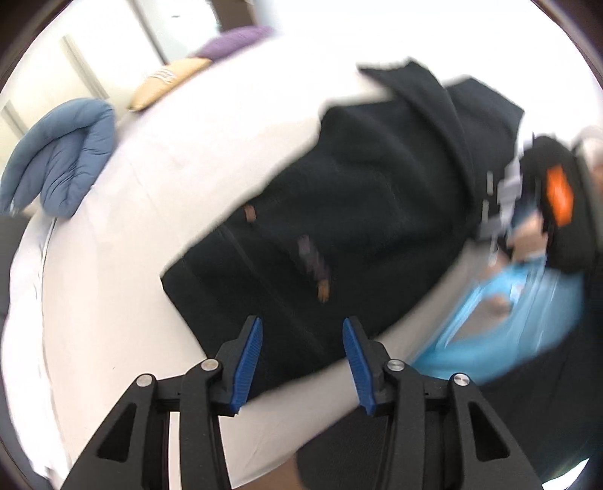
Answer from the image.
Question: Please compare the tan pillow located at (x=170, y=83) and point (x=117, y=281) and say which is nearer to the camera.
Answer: point (x=117, y=281)

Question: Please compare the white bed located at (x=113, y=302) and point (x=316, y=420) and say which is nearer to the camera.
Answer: point (x=316, y=420)

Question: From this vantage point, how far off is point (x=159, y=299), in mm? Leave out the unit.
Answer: 278

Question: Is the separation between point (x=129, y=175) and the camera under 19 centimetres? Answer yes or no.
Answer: No

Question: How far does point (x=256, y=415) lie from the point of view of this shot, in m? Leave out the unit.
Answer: 0.185

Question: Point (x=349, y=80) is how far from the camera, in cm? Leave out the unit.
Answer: 40.8

